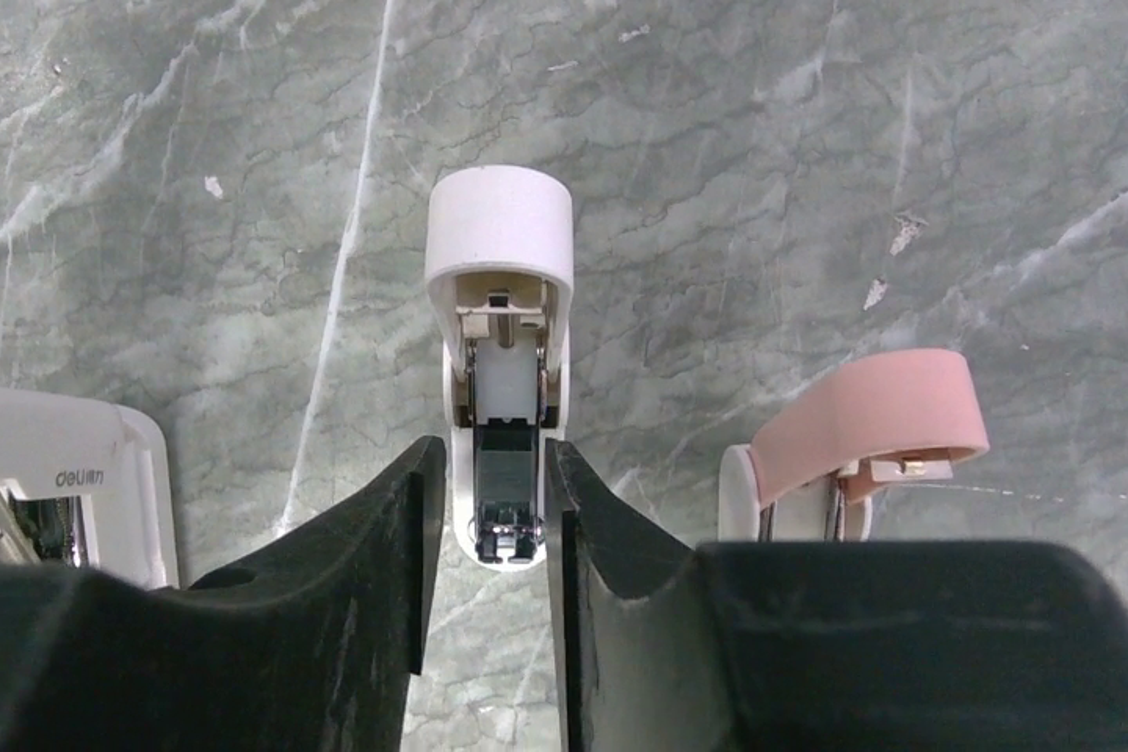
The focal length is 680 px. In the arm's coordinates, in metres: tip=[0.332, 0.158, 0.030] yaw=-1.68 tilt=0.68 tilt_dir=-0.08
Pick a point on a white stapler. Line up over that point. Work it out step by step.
White stapler: at (500, 207)
Where the gripper would land: (495, 450)
Gap right in the image ≈ 0.004 m
Gap up in the image ≈ 0.051 m
Image right, in the arm's axes = (cos(yaw), sin(yaw)) = (cos(-1.68), sin(-1.68)) = (-0.109, -0.994)
Image up, in the arm's axes = (-sin(yaw), cos(yaw)) = (0.994, -0.109)
Move = gap right × image right + gap up × image up = 0.004 × (-0.109, -0.994) + 0.051 × (0.994, -0.109) = (0.050, -0.010) m
Target = tip + move = (0.332, 0.158) + (0.050, -0.010) = (0.382, 0.148) m
Distance to move = √(0.050² + (-0.010)²) = 0.051 m
Lined up to begin with (within 0.02 m)? 0.051 ≥ 0.02, so no
